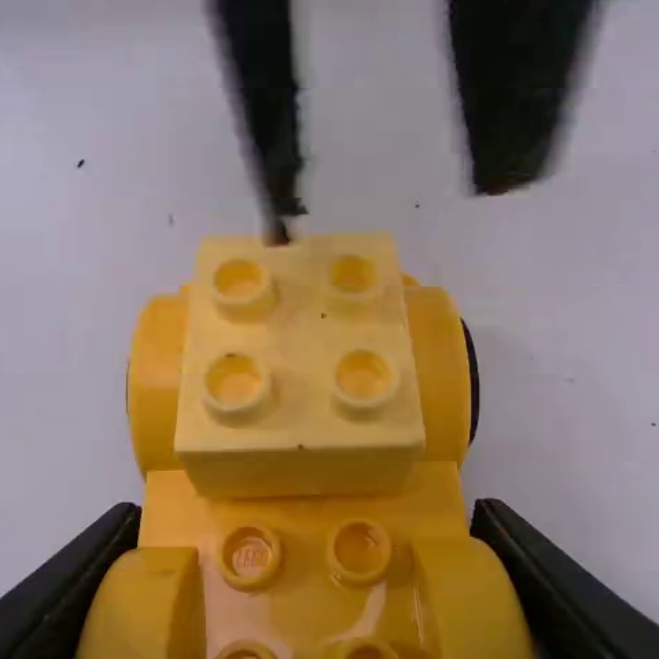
If the end effector wanted to touch the pale yellow block near [299, 323], how should it shift along each of its own axes?
Answer: Relative to the gripper's fingertips, the pale yellow block near [299, 323] is positioned 0.2 centimeters to the left, 4.1 centimeters up and 0.0 centimeters forward.
